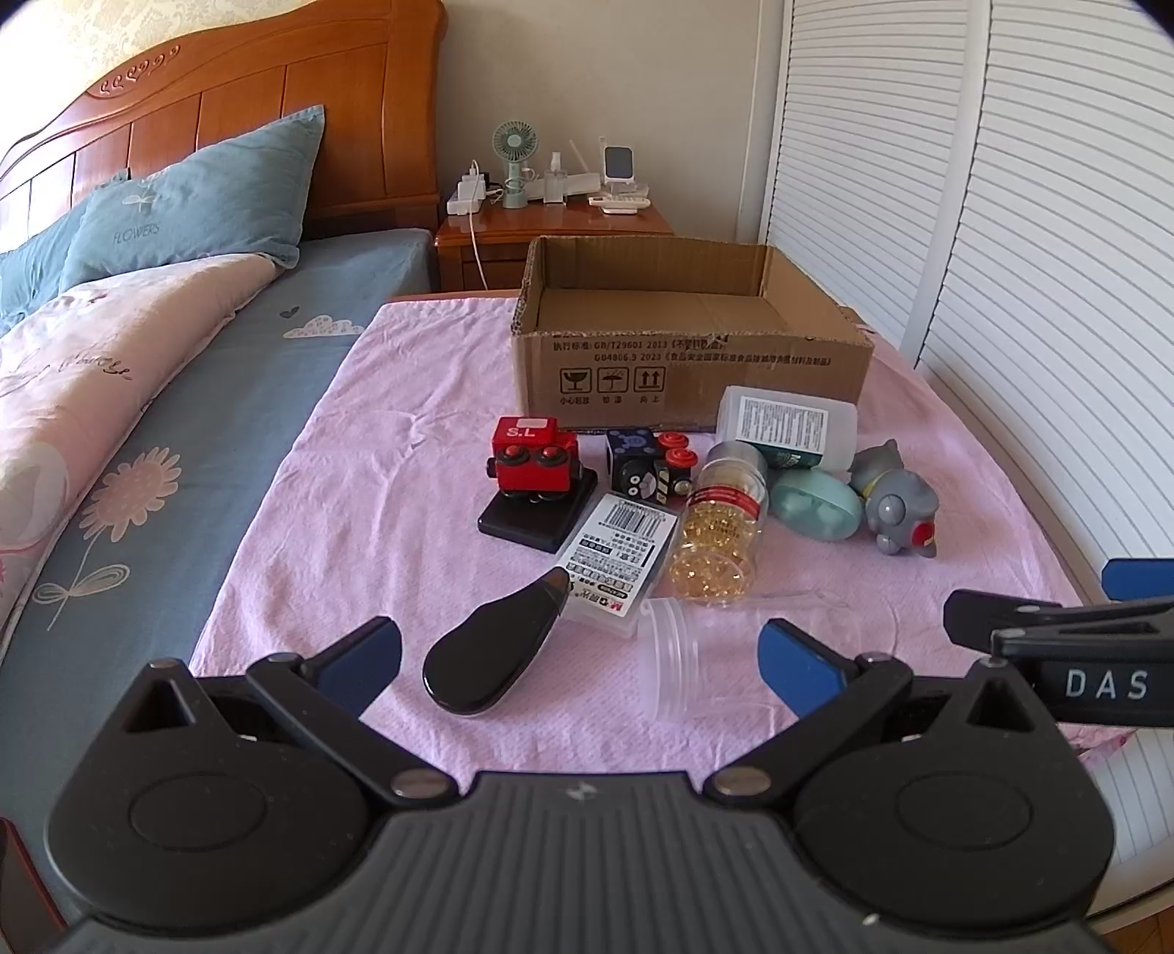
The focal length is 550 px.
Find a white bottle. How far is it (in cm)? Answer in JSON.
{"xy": [796, 425], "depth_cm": 30.4}
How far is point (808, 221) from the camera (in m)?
1.07
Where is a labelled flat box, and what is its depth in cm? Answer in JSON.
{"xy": [619, 558], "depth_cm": 28.4}
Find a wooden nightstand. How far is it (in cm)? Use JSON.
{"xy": [487, 225], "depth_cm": 99.7}
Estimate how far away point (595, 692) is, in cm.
23.7
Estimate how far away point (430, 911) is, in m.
0.04
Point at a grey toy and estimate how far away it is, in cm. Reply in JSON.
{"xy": [899, 503], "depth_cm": 27.3}
